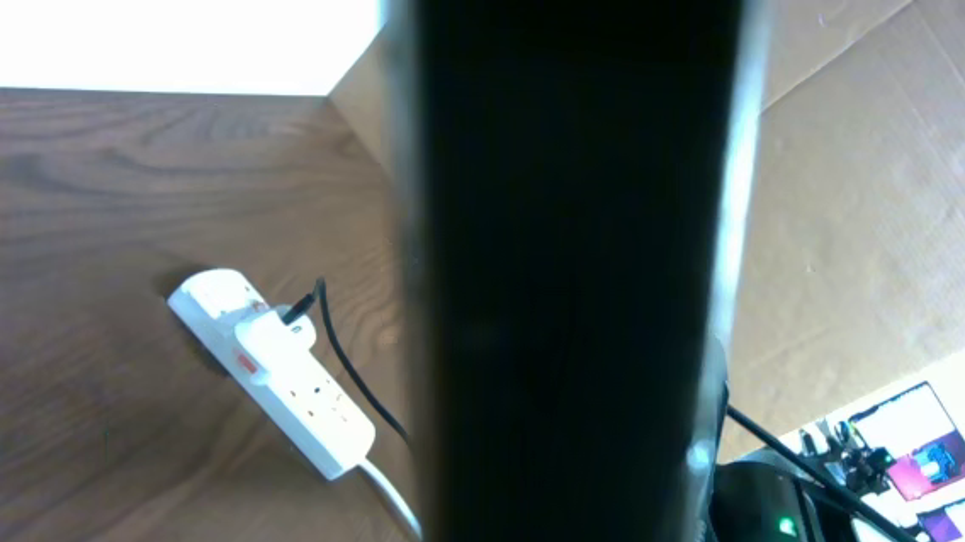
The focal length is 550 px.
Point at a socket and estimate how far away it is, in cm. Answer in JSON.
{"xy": [259, 347], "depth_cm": 42.9}
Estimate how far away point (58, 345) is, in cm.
36.7
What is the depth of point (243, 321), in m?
0.431
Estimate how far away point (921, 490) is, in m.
2.476
